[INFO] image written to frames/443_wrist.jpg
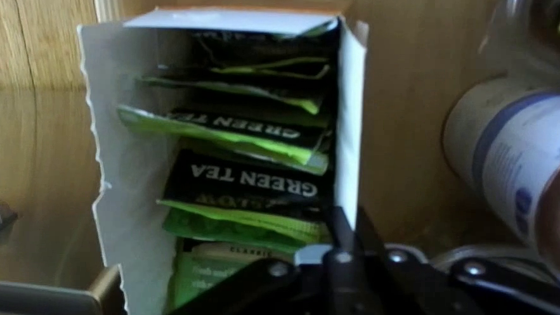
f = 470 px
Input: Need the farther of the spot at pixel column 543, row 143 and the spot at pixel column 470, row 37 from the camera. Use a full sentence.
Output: Out of the spot at pixel column 543, row 143 and the spot at pixel column 470, row 37, the one further from the camera is the spot at pixel column 470, row 37.
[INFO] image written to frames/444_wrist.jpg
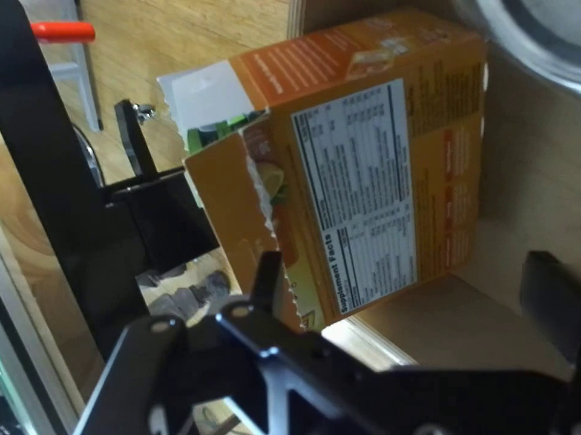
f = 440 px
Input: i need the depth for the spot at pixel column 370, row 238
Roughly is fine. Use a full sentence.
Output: The spot at pixel column 370, row 238 sits 223 millimeters from the camera.
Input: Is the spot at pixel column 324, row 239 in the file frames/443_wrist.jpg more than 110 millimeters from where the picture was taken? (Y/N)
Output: Y
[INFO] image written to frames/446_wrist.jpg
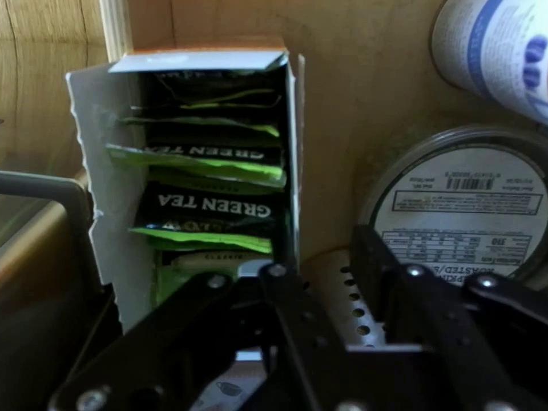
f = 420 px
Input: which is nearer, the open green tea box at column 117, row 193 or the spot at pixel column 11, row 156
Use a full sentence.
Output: Of the spot at pixel column 11, row 156 and the open green tea box at column 117, row 193, the one nearer the lens is the open green tea box at column 117, row 193.
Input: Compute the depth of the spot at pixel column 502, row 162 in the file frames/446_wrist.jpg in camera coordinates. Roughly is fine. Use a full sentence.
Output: The spot at pixel column 502, row 162 in the file frames/446_wrist.jpg is at a depth of 229 millimeters.
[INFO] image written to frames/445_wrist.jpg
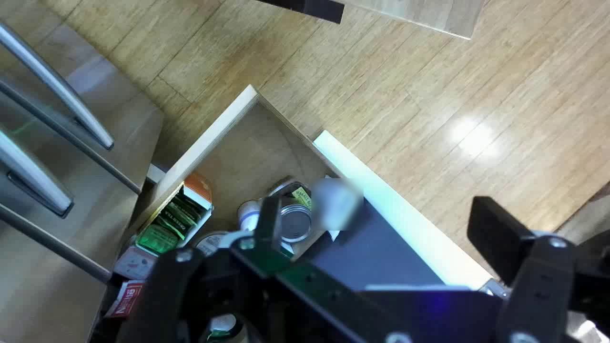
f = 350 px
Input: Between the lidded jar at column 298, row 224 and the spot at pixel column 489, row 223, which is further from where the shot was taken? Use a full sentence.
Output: Out of the spot at pixel column 489, row 223 and the lidded jar at column 298, row 224, the one further from the camera is the lidded jar at column 298, row 224.
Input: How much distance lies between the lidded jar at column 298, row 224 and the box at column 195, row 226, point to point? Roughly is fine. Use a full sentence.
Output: The 3D distance between the lidded jar at column 298, row 224 and the box at column 195, row 226 comes to 204 millimeters.
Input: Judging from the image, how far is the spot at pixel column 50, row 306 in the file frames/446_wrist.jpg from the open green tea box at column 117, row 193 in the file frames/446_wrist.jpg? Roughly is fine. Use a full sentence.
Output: The Euclidean distance from the spot at pixel column 50, row 306 in the file frames/446_wrist.jpg to the open green tea box at column 117, row 193 in the file frames/446_wrist.jpg measures 70 millimeters.
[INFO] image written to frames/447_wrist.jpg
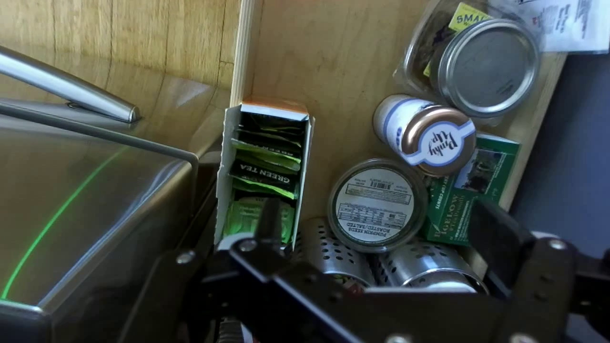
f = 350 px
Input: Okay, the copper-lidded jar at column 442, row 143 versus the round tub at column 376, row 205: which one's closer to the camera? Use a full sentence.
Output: Of the copper-lidded jar at column 442, row 143 and the round tub at column 376, row 205, the shallower in depth is the copper-lidded jar.
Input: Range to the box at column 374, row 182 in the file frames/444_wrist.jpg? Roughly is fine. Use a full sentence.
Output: The distance from the camera to the box at column 374, row 182 in the file frames/444_wrist.jpg is 204 millimeters.
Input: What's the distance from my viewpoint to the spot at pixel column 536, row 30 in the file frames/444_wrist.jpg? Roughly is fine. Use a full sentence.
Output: The spot at pixel column 536, row 30 in the file frames/444_wrist.jpg appears at a camera distance of 177 millimeters.
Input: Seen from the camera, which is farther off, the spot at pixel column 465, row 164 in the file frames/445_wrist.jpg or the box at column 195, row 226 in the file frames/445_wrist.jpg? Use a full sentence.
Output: Seen from the camera, of the spot at pixel column 465, row 164 in the file frames/445_wrist.jpg and the box at column 195, row 226 in the file frames/445_wrist.jpg the further one is the spot at pixel column 465, row 164 in the file frames/445_wrist.jpg.
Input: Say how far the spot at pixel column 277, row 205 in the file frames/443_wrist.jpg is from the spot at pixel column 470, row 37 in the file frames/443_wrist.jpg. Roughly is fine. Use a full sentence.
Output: The direct distance between the spot at pixel column 277, row 205 in the file frames/443_wrist.jpg and the spot at pixel column 470, row 37 in the file frames/443_wrist.jpg works out to 170 millimeters.
